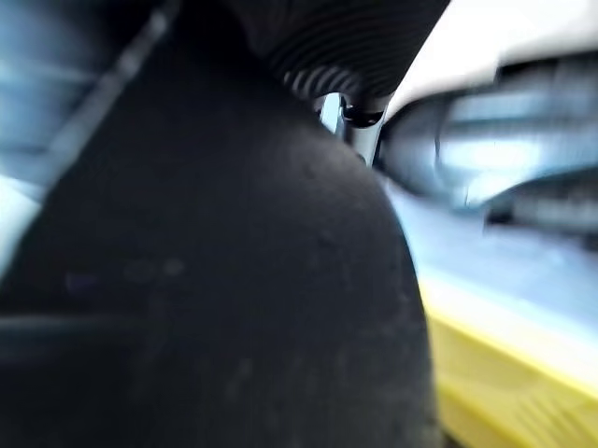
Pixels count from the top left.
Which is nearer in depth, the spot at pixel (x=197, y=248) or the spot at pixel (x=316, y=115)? The spot at pixel (x=197, y=248)
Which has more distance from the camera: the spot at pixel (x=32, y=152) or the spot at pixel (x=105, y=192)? The spot at pixel (x=32, y=152)
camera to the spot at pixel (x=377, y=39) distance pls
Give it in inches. 2.4 in
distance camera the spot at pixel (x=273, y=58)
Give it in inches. 2.5 in
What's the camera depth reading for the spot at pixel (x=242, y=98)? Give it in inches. 2.0 in
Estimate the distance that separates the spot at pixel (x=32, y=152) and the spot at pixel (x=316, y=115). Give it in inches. 2.7 in
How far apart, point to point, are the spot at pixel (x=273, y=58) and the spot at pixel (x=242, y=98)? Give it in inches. 0.7 in
